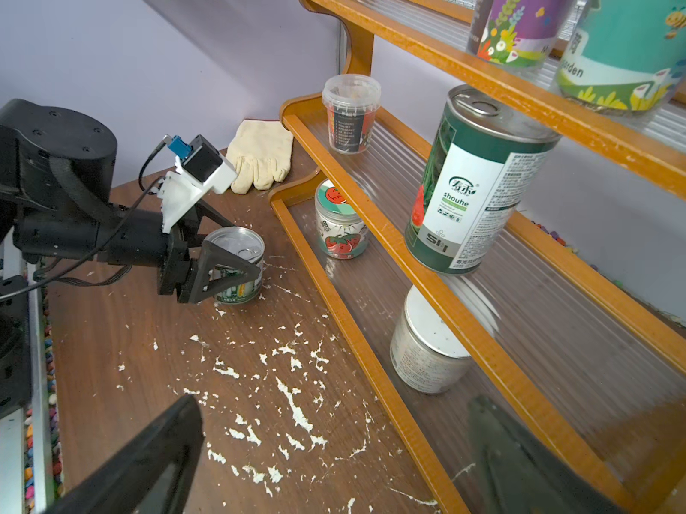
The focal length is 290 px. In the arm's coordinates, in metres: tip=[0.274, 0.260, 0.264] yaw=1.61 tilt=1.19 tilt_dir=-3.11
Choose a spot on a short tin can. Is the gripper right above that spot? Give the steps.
Short tin can: at (239, 242)
Spot straight below the gripper: (326, 489)
Error right in the picture ≈ -0.118 m
Error up in the picture ≈ 0.228 m
Picture right, in the arm's axes = (cos(yaw), sin(yaw)) = (cos(1.61), sin(1.61)) = (-0.039, 0.999)
Picture up, in the arm's axes = (-sin(yaw), cos(yaw)) = (-0.999, -0.039)
Move = error right · picture right + error up · picture up = -0.118 · (-0.039, 0.999) + 0.228 · (-0.999, -0.039) = (-0.223, -0.127) m
Target = tip + move = (0.274, 0.260) + (-0.223, -0.127) = (0.051, 0.133) m
Length of the move = √((-0.223)² + (-0.127)²) = 0.257 m
Lined up (within 0.02 m)? 0.257 ≥ 0.02, so no
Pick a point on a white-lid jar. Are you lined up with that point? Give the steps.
White-lid jar: at (430, 351)
Spot straight below the gripper: (326, 489)
Error right in the picture ≈ 0.091 m
Error up in the picture ≈ 0.086 m
Picture right, in the arm's axes = (cos(yaw), sin(yaw)) = (cos(1.61), sin(1.61)) = (-0.039, 0.999)
Picture up, in the arm's axes = (-sin(yaw), cos(yaw)) = (-0.999, -0.039)
Move = error right · picture right + error up · picture up = 0.091 · (-0.039, 0.999) + 0.086 · (-0.999, -0.039) = (-0.089, 0.088) m
Target = tip + move = (0.274, 0.260) + (-0.089, 0.088) = (0.185, 0.348) m
Length of the move = √((-0.089)² + 0.088²) = 0.125 m
Lined up (within 0.02 m)? 0.125 ≥ 0.02, so no
